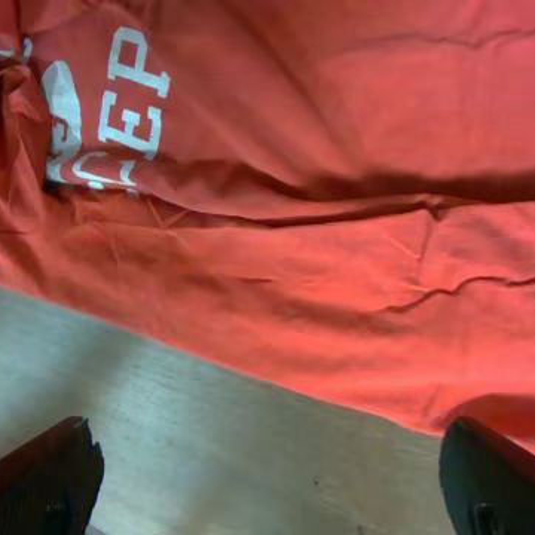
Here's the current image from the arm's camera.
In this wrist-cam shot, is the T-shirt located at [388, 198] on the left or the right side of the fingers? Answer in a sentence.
With the gripper as reference, the T-shirt located at [388, 198] sits to the right.
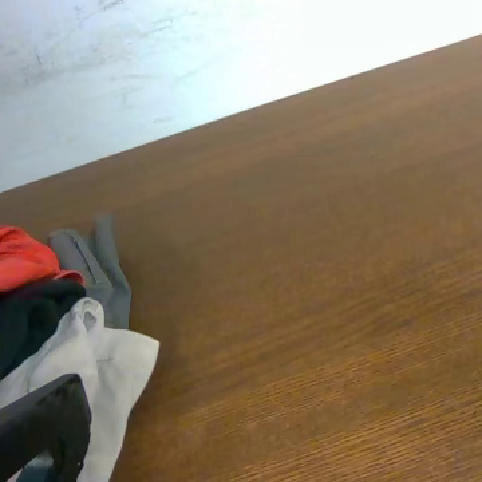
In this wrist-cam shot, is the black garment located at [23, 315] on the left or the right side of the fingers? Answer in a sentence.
With the gripper as reference, the black garment located at [23, 315] sits to the left.
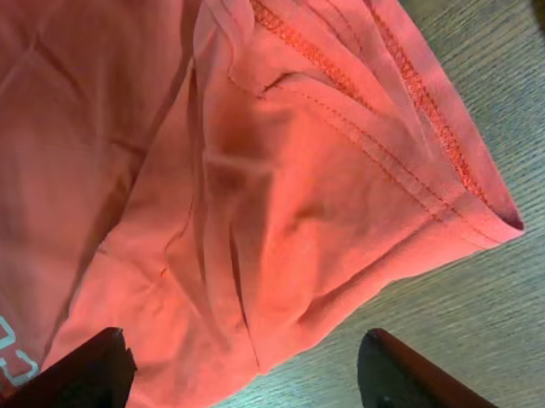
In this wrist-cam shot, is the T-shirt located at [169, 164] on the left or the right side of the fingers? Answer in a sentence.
With the gripper as reference, the T-shirt located at [169, 164] sits to the left.
